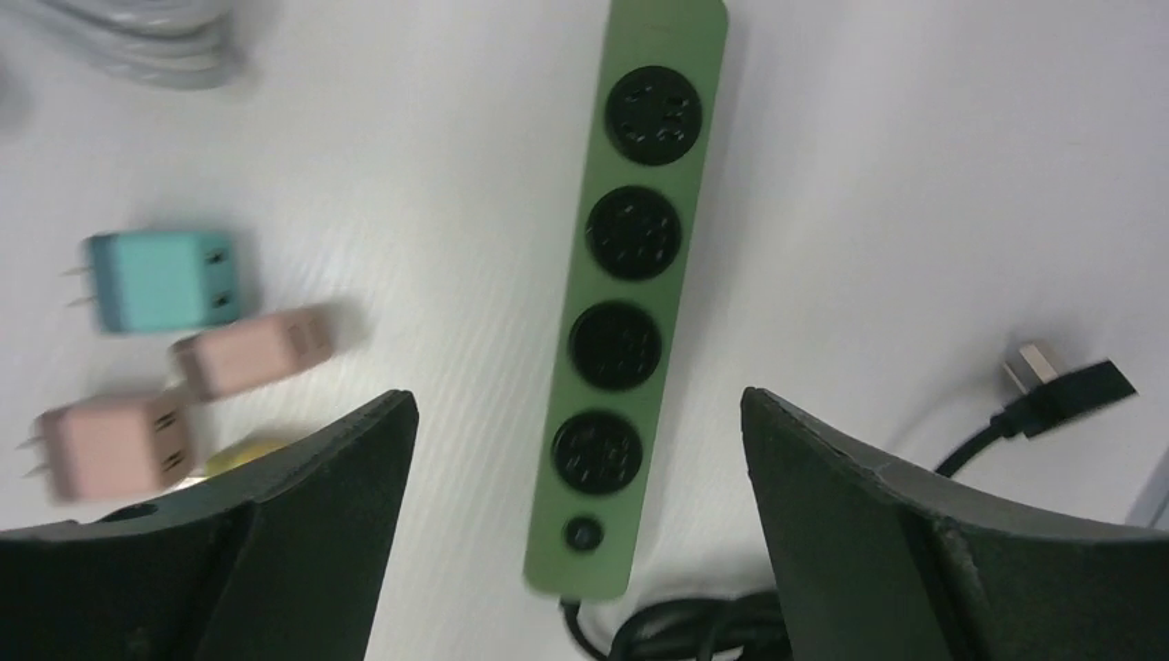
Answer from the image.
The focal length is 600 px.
Judging from the image, how far is the pink plug seen at (246, 354) from the green socket strip seen at (667, 33)?

0.202 m.

Teleop here, how wide is the pink plug seen at (246, 354) so I can set the jaws?

0.025 m.

The pink plug seen at (246, 354) is how far from the camera?

0.227 m.

